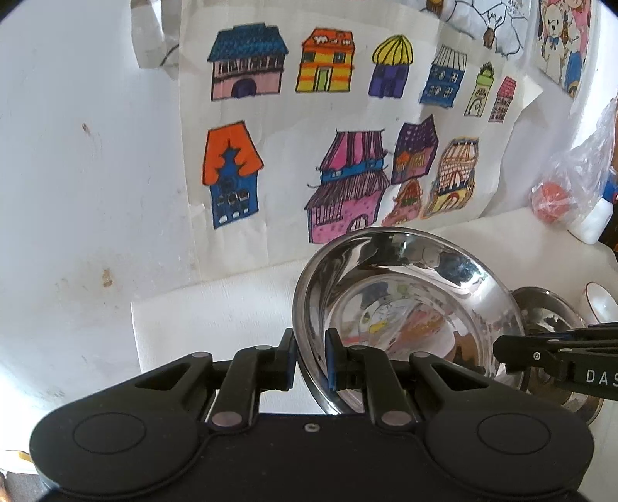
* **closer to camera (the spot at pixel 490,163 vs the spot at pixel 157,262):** spot at pixel 157,262
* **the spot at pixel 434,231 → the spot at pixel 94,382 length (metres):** 0.48
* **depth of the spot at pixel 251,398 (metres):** 0.07
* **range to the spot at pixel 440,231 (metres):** 0.34
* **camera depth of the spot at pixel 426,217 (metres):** 0.32
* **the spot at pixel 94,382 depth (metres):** 0.27
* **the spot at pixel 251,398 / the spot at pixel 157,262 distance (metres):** 0.19
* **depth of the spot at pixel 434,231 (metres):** 0.34
